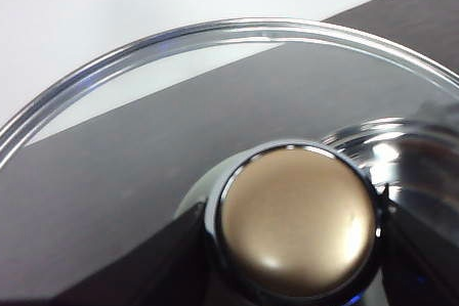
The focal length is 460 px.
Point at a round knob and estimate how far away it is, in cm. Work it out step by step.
Position in the image: (297, 208)
Edge pixels: (221, 221), (374, 221)
Apparent size = 374 - 221 = 153 px
Real size ≈ 3.6 cm
Distance from the camera = focal length · real size / apparent size = 460 · 3.6 / 153 = 10.8 cm
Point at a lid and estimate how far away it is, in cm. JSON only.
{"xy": [92, 168], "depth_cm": 62.0}
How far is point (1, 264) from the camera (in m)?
0.537
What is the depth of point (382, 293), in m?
0.120
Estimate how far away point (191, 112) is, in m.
0.653
